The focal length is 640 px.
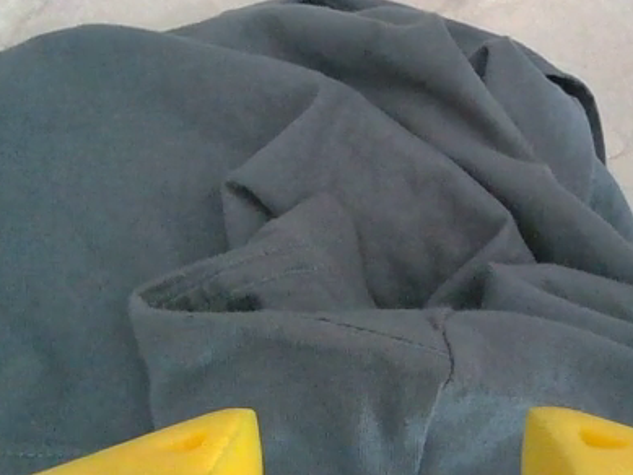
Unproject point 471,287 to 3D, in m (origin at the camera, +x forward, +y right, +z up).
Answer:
(0.210, 0.052, -0.016)

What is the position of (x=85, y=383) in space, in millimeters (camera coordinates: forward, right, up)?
(204, -69, -44)

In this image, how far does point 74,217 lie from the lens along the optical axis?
21.7cm

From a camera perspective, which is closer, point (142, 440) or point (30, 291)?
point (142, 440)

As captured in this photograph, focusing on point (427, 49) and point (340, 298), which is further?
point (427, 49)

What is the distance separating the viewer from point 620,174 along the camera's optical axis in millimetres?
312

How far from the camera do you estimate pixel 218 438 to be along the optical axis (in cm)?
8.3

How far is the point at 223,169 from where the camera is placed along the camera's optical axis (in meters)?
0.226

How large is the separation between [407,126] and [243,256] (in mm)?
80

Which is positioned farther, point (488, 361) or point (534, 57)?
point (534, 57)

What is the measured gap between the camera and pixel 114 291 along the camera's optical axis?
0.697ft

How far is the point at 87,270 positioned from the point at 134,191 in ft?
0.100

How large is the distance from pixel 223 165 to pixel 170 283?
0.054 m

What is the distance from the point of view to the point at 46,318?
0.206 m

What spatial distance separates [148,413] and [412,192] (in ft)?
0.359

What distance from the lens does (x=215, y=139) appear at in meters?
0.228

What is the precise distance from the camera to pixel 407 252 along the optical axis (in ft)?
0.719

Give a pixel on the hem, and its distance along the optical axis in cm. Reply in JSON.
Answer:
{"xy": [5, 454], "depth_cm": 19.2}
